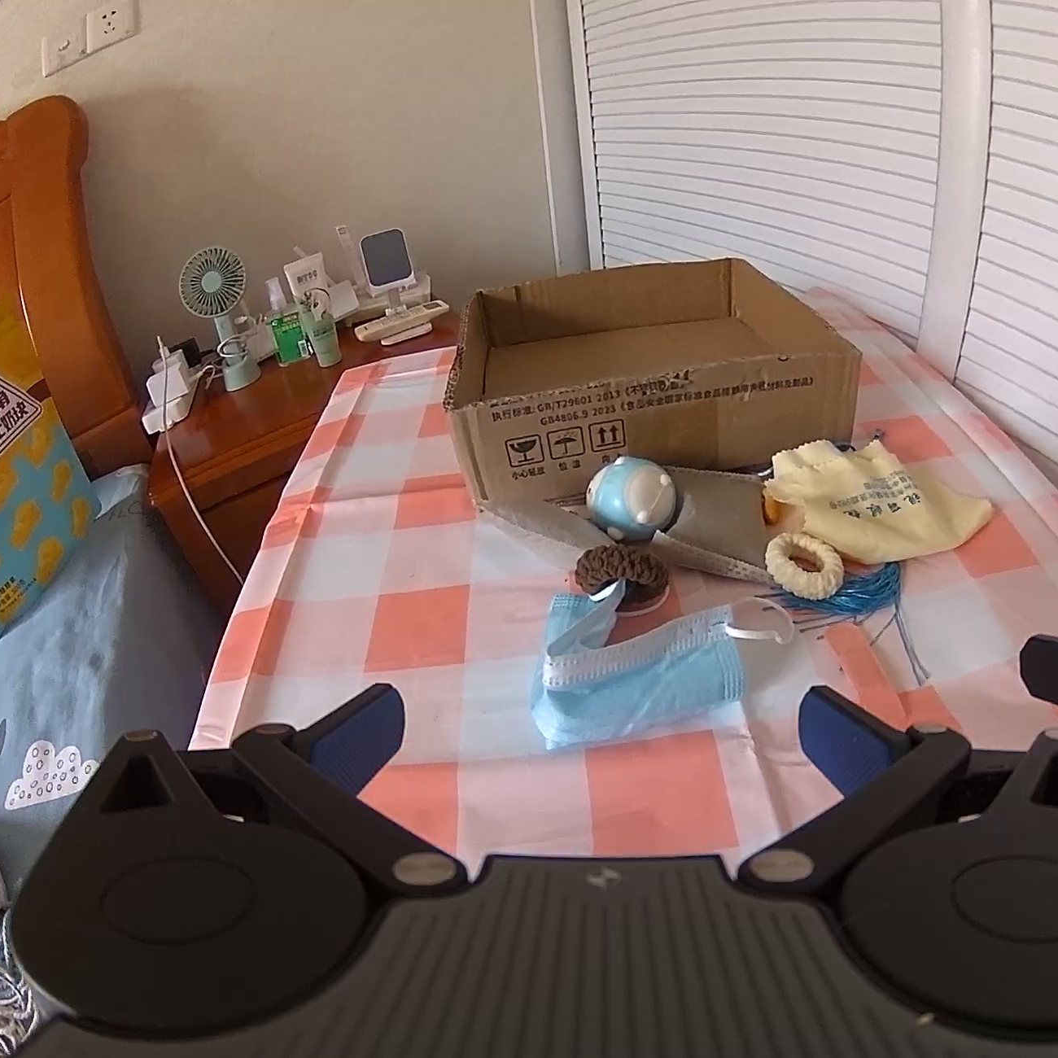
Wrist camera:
width (the cream scrunchie located at (x=803, y=565)) = 0.043 m
sensor-to-wooden nightstand located at (x=285, y=408) distance = 0.651 m
camera proximity the cream scrunchie located at (x=803, y=565) vs the brown scrunchie located at (x=620, y=566) = the brown scrunchie
